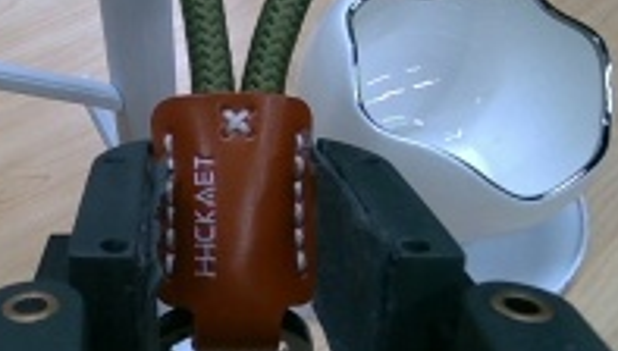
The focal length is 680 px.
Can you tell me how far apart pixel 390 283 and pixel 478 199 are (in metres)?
0.208

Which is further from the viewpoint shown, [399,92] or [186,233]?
[399,92]

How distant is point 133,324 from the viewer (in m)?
0.073

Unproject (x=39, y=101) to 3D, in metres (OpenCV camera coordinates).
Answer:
(-0.162, -0.044, 0.387)

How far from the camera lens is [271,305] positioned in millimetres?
91

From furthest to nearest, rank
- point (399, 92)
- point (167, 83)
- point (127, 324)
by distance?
point (399, 92), point (167, 83), point (127, 324)

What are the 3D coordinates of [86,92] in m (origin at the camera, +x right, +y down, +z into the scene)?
(-0.063, -0.024, 0.185)

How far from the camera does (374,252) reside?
0.082 meters

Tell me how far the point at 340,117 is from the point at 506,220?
7.7 centimetres

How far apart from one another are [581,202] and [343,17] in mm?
161

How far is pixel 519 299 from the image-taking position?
0.078 m

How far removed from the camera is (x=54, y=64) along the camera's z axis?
0.415m

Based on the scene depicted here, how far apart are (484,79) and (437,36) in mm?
34

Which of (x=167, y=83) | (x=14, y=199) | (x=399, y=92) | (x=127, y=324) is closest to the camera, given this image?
(x=127, y=324)

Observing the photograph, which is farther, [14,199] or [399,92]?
[399,92]

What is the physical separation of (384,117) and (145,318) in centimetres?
29.4

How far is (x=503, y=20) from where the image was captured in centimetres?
35.3

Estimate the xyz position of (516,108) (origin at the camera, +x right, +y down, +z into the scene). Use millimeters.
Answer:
(99, -34, 363)

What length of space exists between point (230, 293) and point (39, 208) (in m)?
0.273

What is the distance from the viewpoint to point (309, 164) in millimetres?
98

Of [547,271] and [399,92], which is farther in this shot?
[399,92]

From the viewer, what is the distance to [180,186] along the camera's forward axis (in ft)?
0.300

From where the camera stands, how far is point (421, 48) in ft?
1.178
